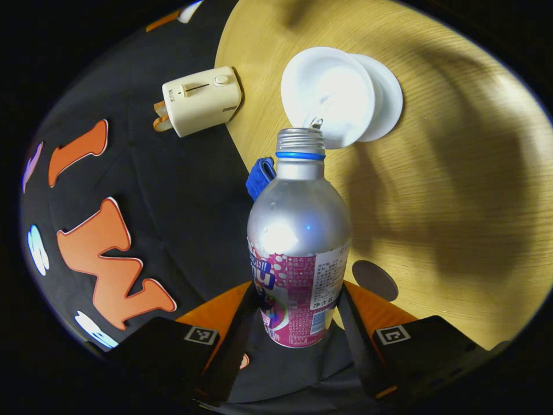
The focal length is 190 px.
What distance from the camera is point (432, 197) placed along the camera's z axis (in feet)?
0.37

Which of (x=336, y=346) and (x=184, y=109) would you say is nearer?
(x=184, y=109)

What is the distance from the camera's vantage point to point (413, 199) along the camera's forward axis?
5.21 inches

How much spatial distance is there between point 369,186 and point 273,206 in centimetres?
13.4

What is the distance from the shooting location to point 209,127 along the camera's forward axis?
43.3 centimetres

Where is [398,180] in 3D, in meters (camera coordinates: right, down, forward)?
(0.110, -0.029, 0.140)

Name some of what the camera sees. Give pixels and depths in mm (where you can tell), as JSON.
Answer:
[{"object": "teacup", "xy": [328, 95]}, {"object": "counter", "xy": [446, 173], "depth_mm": 93}]

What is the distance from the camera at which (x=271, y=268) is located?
3.53 inches

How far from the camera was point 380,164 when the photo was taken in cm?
15.0

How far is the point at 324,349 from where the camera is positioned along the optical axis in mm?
487

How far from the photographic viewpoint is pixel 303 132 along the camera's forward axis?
0.274 feet

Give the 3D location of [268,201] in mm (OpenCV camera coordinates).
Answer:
(-4, -3, 91)

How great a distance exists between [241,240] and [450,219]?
1.503 ft

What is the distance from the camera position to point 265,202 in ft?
0.30

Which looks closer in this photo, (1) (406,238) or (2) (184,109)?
(1) (406,238)

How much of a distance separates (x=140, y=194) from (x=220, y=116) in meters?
0.31

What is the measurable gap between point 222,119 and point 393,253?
0.47m

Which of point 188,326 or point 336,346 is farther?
point 336,346
